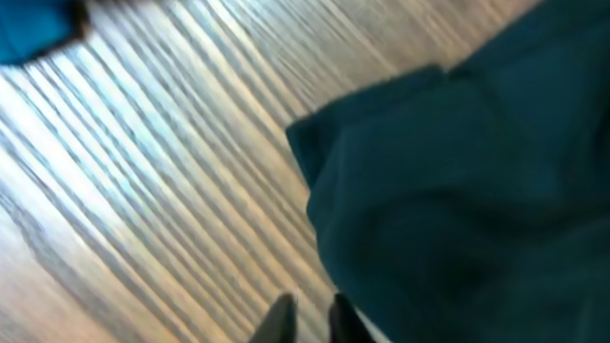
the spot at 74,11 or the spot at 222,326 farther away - the spot at 222,326
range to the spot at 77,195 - 14.4 centimetres
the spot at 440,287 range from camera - 14.6 centimetres
